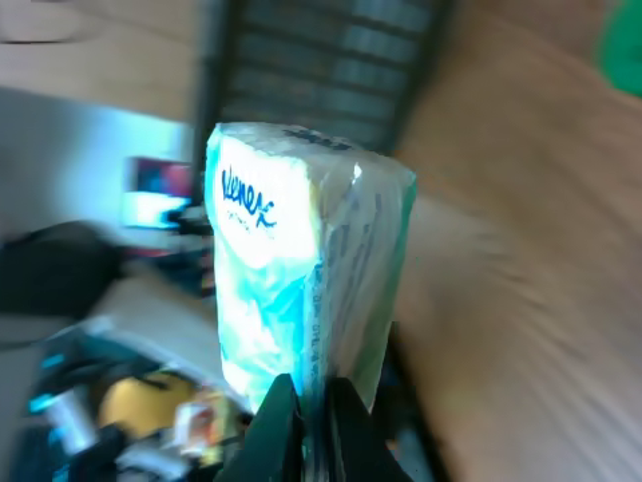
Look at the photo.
**Question:** Depth to the spot at pixel (492,149), please. Answer in centimetres. Round it.
**Answer:** Around 43 cm

**Question:** How far into the scene is the tissue pack located at (302,268), counting from the camera? Answer in centimetres. Round it.
**Answer:** Around 8 cm

**Question:** Estimate the distance that separates the spot at pixel (446,126) and the tissue pack located at (302,268). Answer in centimetres. Round it.
**Answer:** Around 47 cm

**Question:** What depth does the camera see the spot at pixel (48,113) at? Answer in centimetres. Round it.
**Answer:** Around 261 cm

